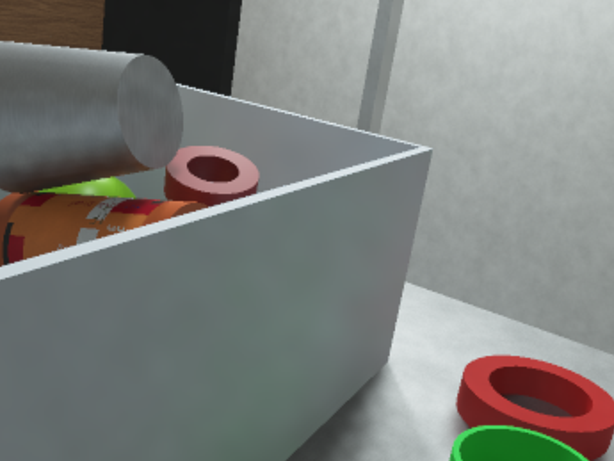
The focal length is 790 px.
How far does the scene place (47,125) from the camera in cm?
44.7

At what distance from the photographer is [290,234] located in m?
0.381

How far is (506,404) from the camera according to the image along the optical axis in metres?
0.515

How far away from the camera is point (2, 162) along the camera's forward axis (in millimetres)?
466

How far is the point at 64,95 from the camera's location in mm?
443

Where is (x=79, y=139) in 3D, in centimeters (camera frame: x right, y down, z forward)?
(-12.1, -4.7, 44.5)

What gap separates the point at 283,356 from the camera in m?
0.413

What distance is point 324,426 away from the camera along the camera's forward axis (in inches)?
19.77

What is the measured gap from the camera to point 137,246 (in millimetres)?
272

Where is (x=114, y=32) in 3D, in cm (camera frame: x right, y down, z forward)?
(-42.7, -44.0, 188.4)

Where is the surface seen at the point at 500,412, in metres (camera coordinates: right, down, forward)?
(0.128, 0.120, 0.505)

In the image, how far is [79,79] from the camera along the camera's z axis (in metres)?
0.443
